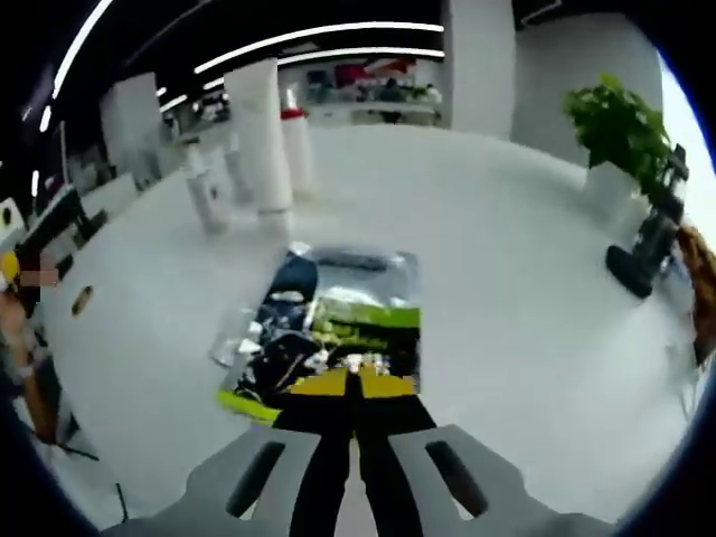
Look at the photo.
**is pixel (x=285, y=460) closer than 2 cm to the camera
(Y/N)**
N.

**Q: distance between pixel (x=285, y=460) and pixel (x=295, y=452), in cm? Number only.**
0.4

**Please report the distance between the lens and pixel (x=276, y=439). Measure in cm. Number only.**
5.6

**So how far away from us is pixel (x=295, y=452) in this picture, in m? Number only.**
0.051

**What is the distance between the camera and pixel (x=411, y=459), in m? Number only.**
0.048

